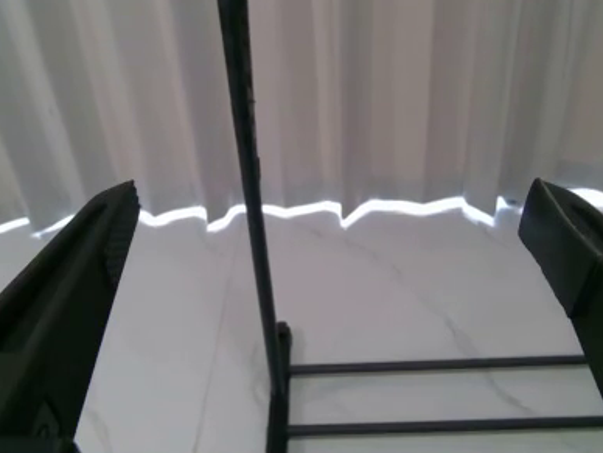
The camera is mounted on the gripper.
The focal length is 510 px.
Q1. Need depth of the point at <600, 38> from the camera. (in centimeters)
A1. 125.5 centimeters

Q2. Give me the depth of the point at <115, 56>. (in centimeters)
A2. 126.0 centimeters

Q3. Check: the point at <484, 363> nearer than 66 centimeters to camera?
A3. No

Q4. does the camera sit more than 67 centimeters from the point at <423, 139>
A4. Yes

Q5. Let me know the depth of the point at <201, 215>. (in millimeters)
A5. 1527 millimeters

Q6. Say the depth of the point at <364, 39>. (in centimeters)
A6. 125.6 centimeters

